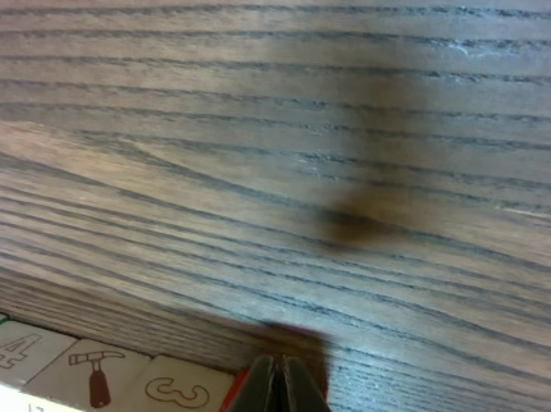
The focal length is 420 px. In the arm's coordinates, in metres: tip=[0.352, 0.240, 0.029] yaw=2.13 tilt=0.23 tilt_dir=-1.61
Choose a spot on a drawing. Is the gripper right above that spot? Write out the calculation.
Drawing: pixel (99, 388)
Going straight down, the gripper lands at: (299, 307)
Offset right in the picture ~ -0.059 m
Offset up in the picture ~ -0.024 m
Picture right, in the arm's axes = (cos(yaw), sin(yaw)) = (cos(2.13), sin(2.13)) = (-0.531, 0.848)
Picture up, in the arm's axes = (-sin(yaw), cos(yaw)) = (-0.848, -0.531)
Move = offset right * picture right + offset up * picture up = -0.059 * (-0.531, 0.848) + (-0.024) * (-0.848, -0.531) = (0.052, -0.037) m
New position = tip + move = (0.352, 0.240) + (0.052, -0.037) = (0.404, 0.203) m
Distance to move = sqrt(0.052**2 + (-0.037)**2) = 0.064 m
Lined up (within 0.02 m)? 0.064 >= 0.02, so no
